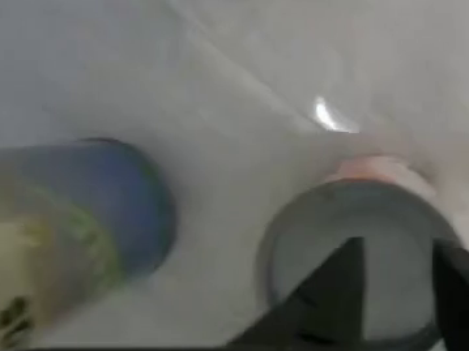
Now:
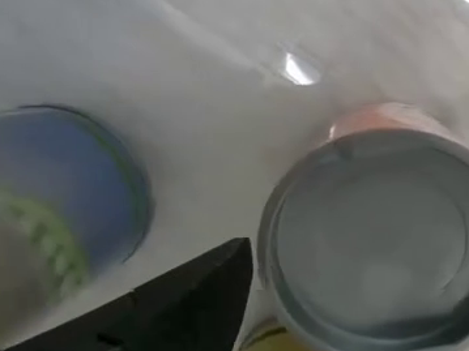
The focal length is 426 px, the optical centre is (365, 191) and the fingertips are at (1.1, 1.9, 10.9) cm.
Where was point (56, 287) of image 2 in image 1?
[95, 286]
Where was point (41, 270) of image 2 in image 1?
[85, 270]
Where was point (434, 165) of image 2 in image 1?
[404, 210]
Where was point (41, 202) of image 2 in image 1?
[94, 215]
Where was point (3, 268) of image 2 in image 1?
[61, 263]
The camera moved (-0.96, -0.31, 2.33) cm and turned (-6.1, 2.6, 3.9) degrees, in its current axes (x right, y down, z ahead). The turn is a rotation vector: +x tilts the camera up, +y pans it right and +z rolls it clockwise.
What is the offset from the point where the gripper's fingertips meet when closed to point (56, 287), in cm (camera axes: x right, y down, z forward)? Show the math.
Match in image 1: (95, 286)
Lens distortion: small
Without the rotation = (95, 286) rotated by (6.1, -2.6, -3.9) degrees = (79, 260)
Parallax in y = 260 - 287 = -27 px
Pixels from centre = 260 - 191 = 69 px
Depth = (focal length * move down - pixels from centre * move ahead) / parallax = (426 * (-0.31) - 69 * 2.33) / (-27) = (-132.06 - 160.77) / (-27) = -292.83 / (-27) = 10.8 cm
Right of the camera = (x - centre x) * depth / focal length = (56 - 365) * 10.8 / 426 = -7.8 cm
Down from the camera = (y - centre y) * depth / focal length = (287 - 191) * 10.8 / 426 = 2.4 cm
Offset = (right, down, depth) - fingertips = (-7.8, 2.4, 10.8) - (1.1, 1.9, 10.9) = (-8.9, 0.5, -0.1) cm
Between the fingers? no
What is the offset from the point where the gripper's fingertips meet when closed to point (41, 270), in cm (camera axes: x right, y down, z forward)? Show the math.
Match in image 1: (85, 270)
Lens distortion: small
Without the rotation = (85, 270) rotated by (6.1, -2.6, -3.9) degrees = (66, 245)
Parallax in x = 66 - 41 = 25 px
Pixels from centre = 66 - 365 = -299 px
Depth = (focal length * move right - pixels from centre * move ahead) / parallax = (426 * (-0.96) - (-299) * 2.33) / 25 = (-408.96 - (-696.67)) / 25 = 287.71 / 25 = 11.5 cm
Right of the camera ≈ -8.9 cm
Down from the camera ≈ 2.2 cm
Offset = (right, down, depth) - fingertips = (-8.9, 2.2, 11.5) - (1.1, 1.9, 10.9) = (-10.0, 0.3, 0.6) cm
Between the fingers? no
